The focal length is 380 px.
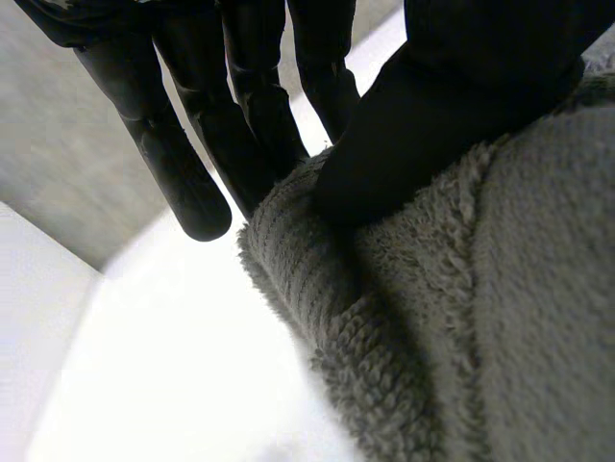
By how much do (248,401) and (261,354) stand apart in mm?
32

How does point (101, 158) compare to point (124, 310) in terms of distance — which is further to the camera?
point (101, 158)

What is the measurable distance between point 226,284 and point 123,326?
6.52 inches

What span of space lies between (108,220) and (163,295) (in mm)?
326

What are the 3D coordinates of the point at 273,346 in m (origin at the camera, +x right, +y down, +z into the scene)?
(-0.023, 0.074, 0.249)

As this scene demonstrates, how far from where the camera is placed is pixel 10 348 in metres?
0.42

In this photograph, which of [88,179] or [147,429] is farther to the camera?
[88,179]

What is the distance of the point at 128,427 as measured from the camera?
0.925 ft

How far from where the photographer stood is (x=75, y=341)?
486mm

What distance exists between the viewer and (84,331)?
492 mm

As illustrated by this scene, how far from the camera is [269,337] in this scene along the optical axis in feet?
0.85

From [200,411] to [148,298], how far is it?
226 mm

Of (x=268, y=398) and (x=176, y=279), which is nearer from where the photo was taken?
(x=268, y=398)

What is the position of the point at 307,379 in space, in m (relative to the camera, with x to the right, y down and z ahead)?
(0.000, 0.081, 0.211)

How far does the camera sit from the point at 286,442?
190 millimetres

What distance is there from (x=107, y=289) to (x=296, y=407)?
1.545 ft

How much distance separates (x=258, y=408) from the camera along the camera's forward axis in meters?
0.22

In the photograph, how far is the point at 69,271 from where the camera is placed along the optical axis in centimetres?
60.5

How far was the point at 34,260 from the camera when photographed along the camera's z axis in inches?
21.86

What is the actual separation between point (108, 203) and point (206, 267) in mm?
359

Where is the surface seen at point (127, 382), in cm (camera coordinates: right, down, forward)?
(-16.0, 13.1, 33.0)

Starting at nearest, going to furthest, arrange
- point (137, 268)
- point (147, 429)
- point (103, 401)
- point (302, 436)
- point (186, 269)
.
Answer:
point (302, 436) → point (147, 429) → point (103, 401) → point (186, 269) → point (137, 268)

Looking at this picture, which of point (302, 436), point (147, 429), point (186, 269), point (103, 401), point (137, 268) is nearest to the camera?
point (302, 436)
